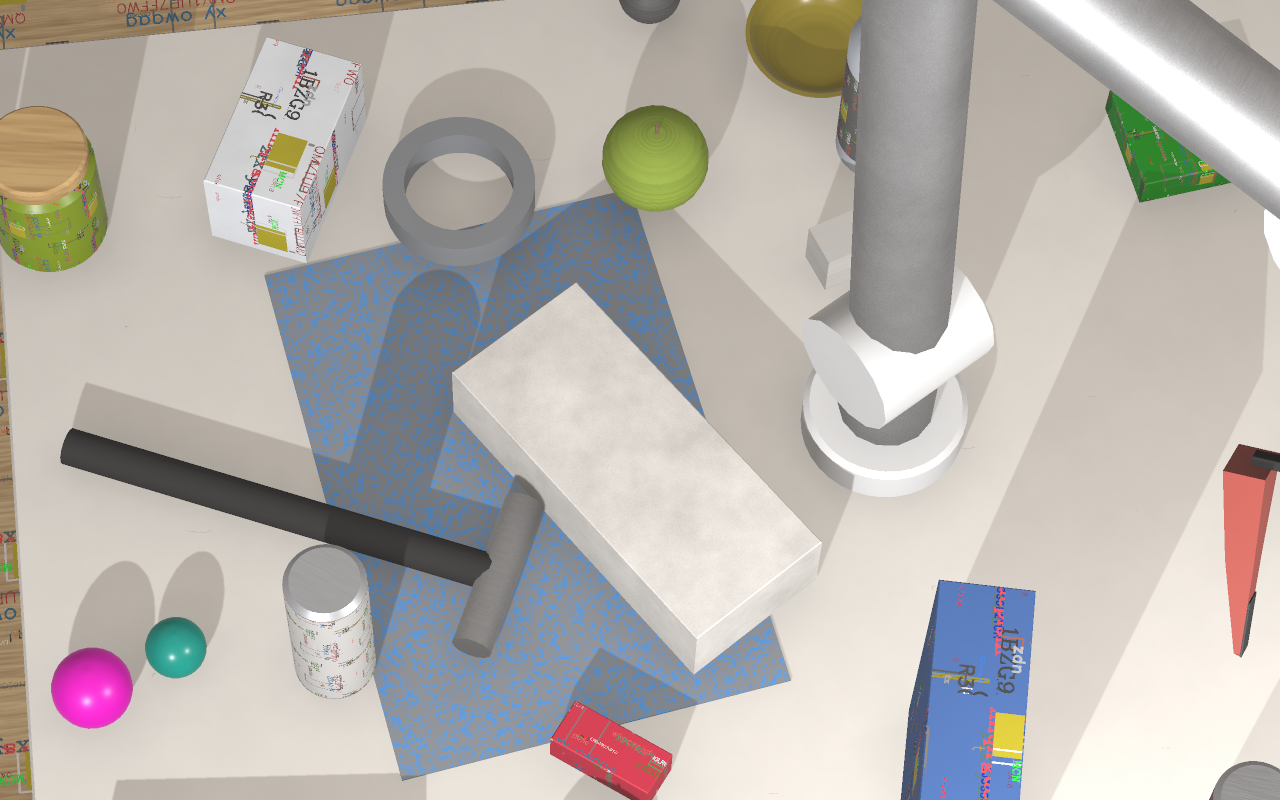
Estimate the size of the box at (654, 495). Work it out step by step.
Real span ≈ 25.7 cm
Edges: (506, 333), (766, 617)
Span in the image = √((766 - 506)² + (617 - 333)²) = 385 px
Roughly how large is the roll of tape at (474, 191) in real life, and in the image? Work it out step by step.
Real span ≈ 10.4 cm
Edges: (383, 191), (534, 191)
Span in the image = 534 - 383 = 151 px
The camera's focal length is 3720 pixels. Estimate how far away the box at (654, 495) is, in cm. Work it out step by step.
Distance = focal length × real span / span in the image = 3720 × 25.7 / 385 = 248.3 cm
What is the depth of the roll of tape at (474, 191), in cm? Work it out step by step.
Distance = focal length × real span / span in the image = 3720 × 10.4 / 151 = 256.2 cm
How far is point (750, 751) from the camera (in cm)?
241.2
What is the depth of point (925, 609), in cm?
246.0
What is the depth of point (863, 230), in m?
2.264
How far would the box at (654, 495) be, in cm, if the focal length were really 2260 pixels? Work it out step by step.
Distance = focal length × real span / span in the image = 2260 × 25.7 / 385 = 150.9 cm
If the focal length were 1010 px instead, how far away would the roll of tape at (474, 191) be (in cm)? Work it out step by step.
Distance = focal length × real span / span in the image = 1010 × 10.4 / 151 = 69.6 cm
